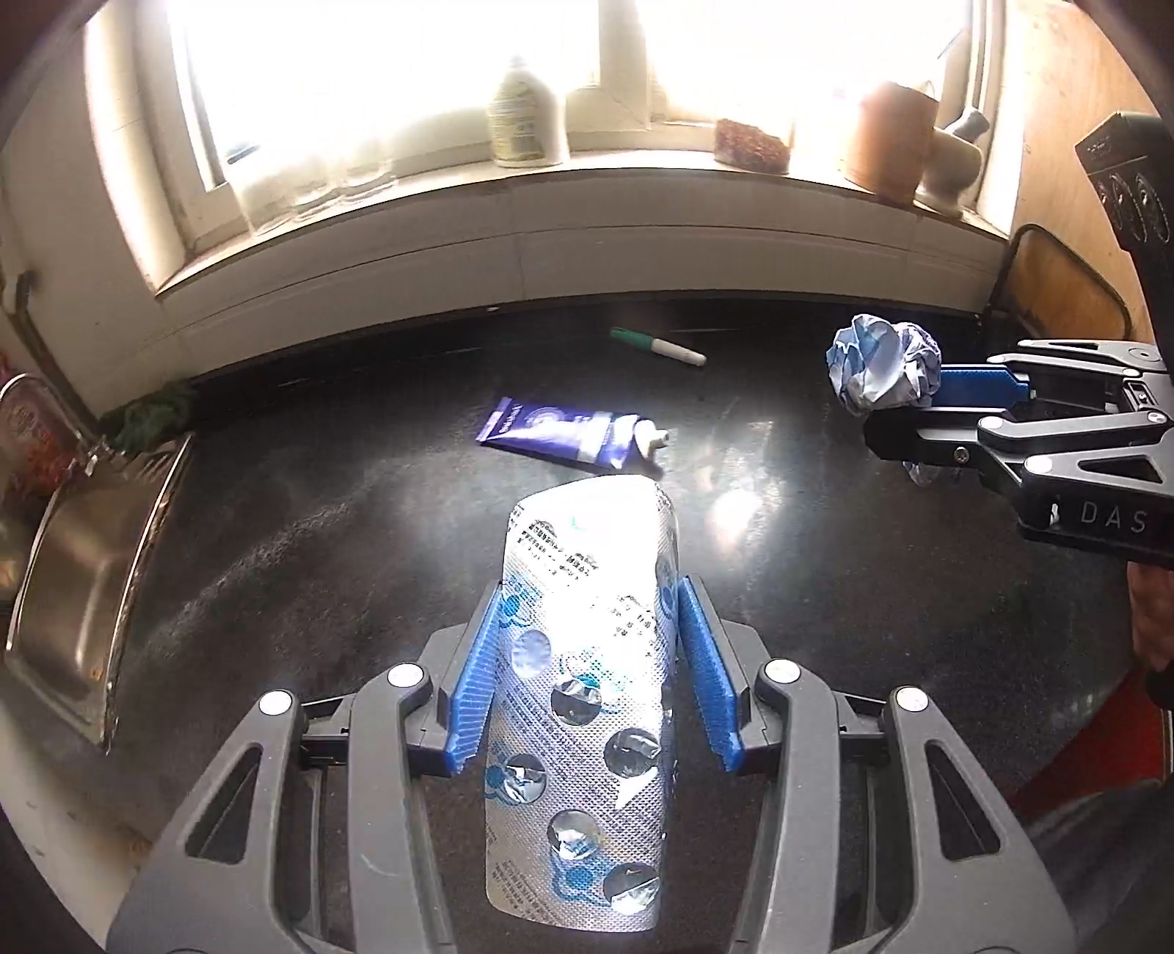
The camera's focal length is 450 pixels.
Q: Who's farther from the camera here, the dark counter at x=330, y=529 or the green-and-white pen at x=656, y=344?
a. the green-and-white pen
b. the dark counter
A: a
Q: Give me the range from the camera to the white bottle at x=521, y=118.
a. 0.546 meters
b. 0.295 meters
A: b
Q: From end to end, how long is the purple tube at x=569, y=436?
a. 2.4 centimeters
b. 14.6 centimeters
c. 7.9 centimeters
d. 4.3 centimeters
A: b
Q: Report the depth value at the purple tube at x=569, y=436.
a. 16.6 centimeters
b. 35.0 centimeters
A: b
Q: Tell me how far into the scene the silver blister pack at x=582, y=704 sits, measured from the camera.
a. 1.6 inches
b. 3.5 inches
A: b
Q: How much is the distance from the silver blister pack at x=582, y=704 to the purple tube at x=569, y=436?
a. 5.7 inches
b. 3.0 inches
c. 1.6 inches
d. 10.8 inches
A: d
